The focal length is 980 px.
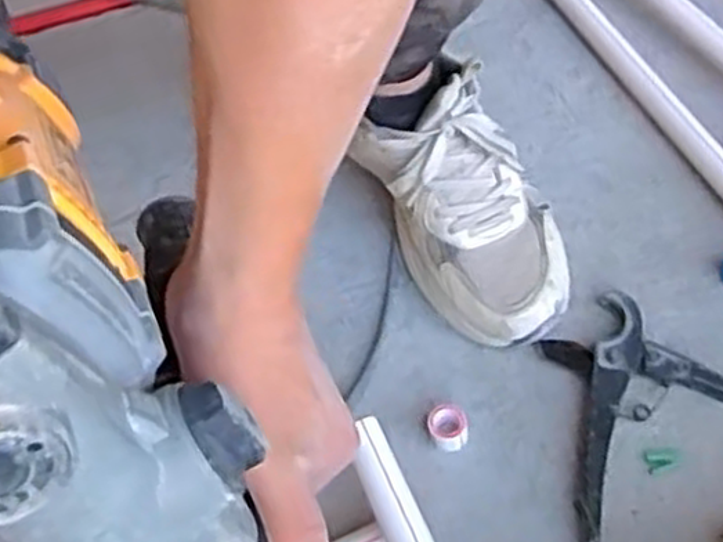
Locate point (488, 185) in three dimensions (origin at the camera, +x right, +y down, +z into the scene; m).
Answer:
(0.092, -0.062, 0.700)

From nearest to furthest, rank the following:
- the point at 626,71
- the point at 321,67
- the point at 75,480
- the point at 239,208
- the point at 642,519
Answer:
the point at 75,480
the point at 321,67
the point at 239,208
the point at 642,519
the point at 626,71

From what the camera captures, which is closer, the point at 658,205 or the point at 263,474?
the point at 263,474

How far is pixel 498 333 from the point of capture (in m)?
0.682

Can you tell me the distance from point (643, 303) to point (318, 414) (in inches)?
15.18

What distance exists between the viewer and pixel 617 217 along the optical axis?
2.521 feet

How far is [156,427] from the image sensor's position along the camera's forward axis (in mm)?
332

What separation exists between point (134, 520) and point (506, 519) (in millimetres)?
356

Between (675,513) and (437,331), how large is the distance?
203mm

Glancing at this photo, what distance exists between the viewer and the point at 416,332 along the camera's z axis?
0.713 m

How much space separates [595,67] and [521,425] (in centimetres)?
35.2

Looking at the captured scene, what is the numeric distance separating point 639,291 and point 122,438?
496mm

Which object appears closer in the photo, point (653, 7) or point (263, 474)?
point (263, 474)

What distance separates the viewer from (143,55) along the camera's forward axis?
3.203ft

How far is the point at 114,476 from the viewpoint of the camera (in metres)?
0.313

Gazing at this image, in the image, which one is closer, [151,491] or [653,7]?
[151,491]

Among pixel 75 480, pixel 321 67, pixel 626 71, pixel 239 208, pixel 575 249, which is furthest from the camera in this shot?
pixel 626 71

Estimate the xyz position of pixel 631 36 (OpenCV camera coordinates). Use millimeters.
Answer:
(244, -212, 865)

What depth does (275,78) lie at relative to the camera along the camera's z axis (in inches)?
13.04

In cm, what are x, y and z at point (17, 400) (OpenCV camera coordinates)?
(-9.2, 3.4, 26.9)

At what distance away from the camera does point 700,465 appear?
25.57 inches

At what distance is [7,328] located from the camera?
26.0cm

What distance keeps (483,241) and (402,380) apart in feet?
0.371
